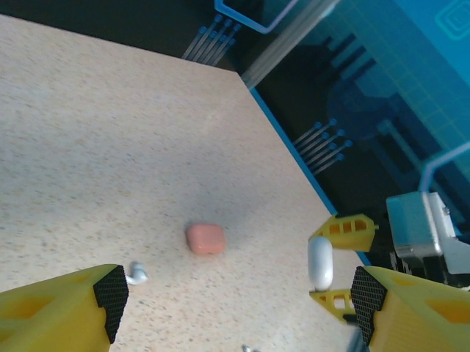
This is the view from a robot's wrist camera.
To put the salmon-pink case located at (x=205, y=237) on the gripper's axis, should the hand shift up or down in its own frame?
down
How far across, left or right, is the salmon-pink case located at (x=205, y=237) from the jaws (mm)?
48 left
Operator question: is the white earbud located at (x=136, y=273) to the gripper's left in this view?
Yes
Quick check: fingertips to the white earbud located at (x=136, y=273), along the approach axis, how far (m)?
0.167
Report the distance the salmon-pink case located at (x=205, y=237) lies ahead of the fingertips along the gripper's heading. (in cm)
25.2
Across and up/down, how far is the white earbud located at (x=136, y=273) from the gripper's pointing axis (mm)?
116 left / 174 down
